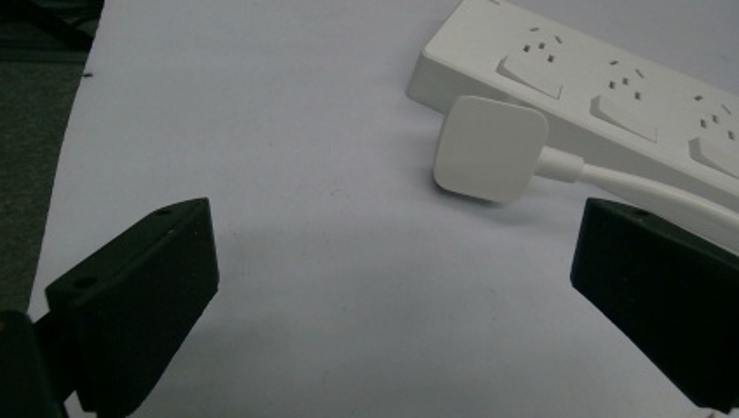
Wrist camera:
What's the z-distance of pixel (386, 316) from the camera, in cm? around 12.3 cm
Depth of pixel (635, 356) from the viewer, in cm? around 13.0 cm
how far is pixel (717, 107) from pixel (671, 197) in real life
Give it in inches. around 3.6 in
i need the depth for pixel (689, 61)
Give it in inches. around 10.5 in
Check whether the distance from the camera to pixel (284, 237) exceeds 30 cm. no
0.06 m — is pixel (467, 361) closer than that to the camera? no
